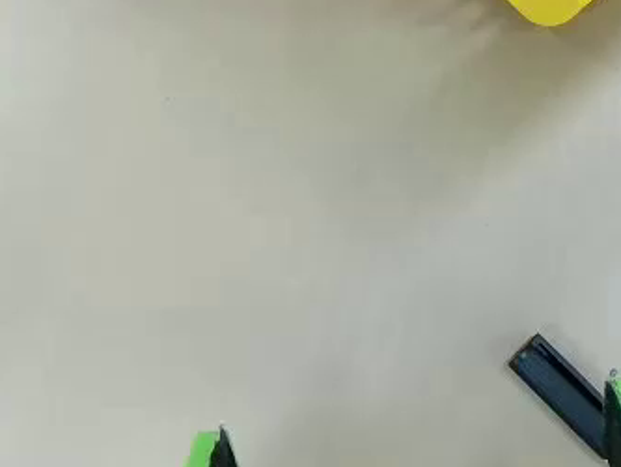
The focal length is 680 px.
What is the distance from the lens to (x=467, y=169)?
0.797 ft

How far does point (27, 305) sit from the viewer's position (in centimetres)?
29.3

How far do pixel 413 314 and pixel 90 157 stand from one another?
0.155 metres

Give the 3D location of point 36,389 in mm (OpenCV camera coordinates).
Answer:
(-126, 72, 288)

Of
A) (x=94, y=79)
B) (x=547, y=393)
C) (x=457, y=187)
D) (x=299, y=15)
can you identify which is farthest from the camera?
(x=94, y=79)

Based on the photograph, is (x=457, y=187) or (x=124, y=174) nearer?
(x=457, y=187)

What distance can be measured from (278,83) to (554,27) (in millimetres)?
111

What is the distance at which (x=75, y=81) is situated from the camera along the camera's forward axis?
0.966ft

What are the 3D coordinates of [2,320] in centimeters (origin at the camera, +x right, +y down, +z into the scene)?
(-14.6, 4.2, 29.6)

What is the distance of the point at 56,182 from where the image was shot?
0.961ft

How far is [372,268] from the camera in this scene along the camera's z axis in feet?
0.820

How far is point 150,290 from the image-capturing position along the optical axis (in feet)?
0.903

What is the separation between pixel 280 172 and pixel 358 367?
80 millimetres

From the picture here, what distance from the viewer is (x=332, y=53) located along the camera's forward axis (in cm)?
26.1

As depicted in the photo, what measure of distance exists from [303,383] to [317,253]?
5.0 cm

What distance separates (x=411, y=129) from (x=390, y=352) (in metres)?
0.083

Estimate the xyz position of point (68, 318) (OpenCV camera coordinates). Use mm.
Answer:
(-108, 38, 286)

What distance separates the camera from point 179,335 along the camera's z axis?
0.885 ft

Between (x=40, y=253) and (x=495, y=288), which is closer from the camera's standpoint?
(x=495, y=288)

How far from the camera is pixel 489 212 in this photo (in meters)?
0.239

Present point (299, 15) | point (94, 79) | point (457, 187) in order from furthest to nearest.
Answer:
point (94, 79), point (299, 15), point (457, 187)

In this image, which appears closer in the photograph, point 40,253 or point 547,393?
point 547,393

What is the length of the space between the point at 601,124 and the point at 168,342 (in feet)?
0.622
